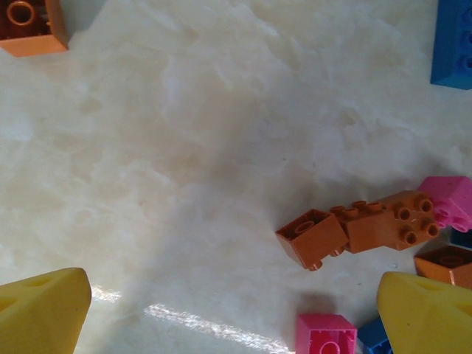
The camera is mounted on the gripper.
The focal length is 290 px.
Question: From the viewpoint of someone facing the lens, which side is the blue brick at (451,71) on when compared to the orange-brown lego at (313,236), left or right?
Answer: Left

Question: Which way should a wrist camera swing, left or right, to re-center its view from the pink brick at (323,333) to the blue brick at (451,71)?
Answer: Right

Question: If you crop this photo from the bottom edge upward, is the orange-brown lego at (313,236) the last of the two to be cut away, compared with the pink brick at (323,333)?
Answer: Yes

